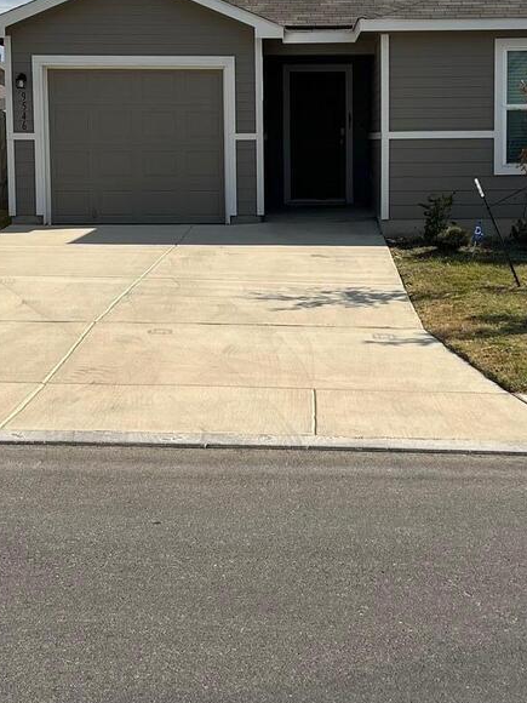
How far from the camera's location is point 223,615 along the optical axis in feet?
14.4

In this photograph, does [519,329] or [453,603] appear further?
[519,329]

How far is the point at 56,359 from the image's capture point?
8.77 metres

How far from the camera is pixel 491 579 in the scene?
4.70 metres

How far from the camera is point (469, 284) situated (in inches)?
473

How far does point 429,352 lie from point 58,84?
919 centimetres

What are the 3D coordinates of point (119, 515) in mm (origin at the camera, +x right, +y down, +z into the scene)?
(-719, 815, 5524)

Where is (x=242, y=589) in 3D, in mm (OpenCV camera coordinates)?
(-82, 992, 4617)

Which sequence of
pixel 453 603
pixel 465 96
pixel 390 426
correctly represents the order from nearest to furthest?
pixel 453 603 → pixel 390 426 → pixel 465 96

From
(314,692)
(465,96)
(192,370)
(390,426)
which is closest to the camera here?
(314,692)

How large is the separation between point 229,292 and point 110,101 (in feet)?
19.6

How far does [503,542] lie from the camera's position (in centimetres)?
514

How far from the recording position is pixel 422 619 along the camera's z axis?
170 inches

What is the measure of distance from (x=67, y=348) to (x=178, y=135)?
7.86m

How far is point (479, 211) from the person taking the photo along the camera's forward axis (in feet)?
51.5

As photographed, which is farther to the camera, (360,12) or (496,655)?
(360,12)

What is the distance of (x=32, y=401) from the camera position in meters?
7.61

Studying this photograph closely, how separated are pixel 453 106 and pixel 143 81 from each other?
4.70 metres

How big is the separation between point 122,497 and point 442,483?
5.80ft

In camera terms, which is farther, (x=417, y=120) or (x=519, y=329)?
(x=417, y=120)

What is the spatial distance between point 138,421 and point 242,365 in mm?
1619

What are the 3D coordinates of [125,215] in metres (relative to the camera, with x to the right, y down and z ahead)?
(-2.13, -2.11, 16.55)

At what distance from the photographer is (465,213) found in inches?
618
